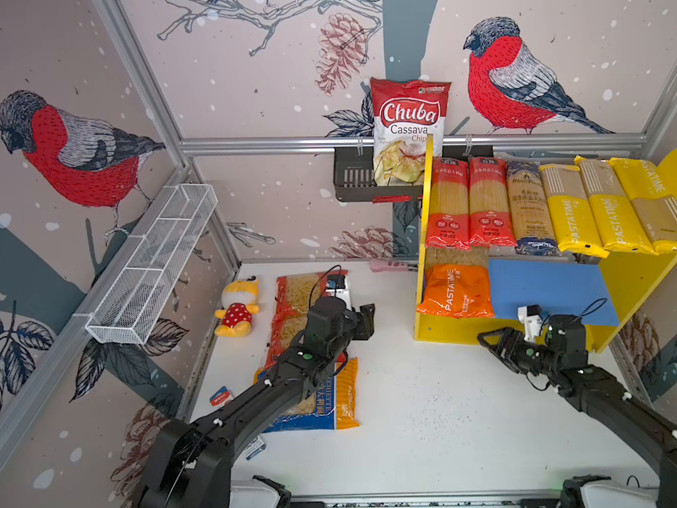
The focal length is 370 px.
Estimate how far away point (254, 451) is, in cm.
83.1
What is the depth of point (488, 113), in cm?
91.9
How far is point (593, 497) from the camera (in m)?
0.62
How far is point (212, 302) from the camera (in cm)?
115.5
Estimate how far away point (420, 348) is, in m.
1.04
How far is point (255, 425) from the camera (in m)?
0.50
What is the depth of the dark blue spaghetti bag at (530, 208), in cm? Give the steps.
Actual span ≈ 8.5 cm
Opposite edges: (510, 211), (550, 204)
Apparent span = √((550 − 510)² + (211 − 204)²) = 41 px
Depth = focal length × actual span ÷ apparent span = 370 × 8.5 ÷ 41 = 76.7 cm
